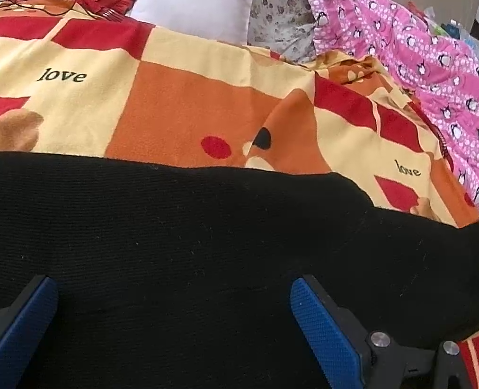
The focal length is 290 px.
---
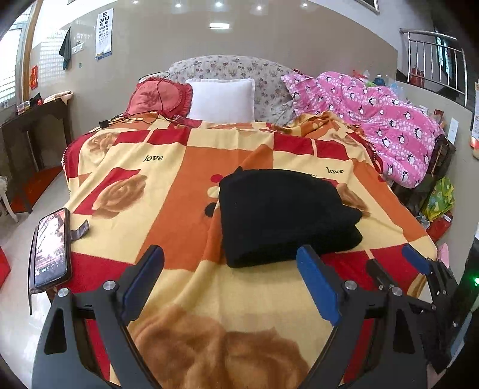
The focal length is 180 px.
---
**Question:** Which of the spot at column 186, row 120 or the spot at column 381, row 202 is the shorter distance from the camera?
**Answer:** The spot at column 381, row 202.

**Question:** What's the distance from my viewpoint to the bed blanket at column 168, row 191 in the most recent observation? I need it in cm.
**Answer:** Approximately 32.7 centimetres.

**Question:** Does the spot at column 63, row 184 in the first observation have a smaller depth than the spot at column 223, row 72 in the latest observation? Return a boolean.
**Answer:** True

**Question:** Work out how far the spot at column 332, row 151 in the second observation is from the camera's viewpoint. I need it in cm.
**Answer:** Approximately 49.0 centimetres.

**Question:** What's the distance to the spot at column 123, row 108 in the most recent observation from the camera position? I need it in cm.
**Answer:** Approximately 126.0 centimetres.

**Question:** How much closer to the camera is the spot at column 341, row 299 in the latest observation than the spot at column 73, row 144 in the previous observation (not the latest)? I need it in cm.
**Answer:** 12.4 centimetres.

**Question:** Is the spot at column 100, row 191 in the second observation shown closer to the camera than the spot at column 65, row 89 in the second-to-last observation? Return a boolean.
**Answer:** False

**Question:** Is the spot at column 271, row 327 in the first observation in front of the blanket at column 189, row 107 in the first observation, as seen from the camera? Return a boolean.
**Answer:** True

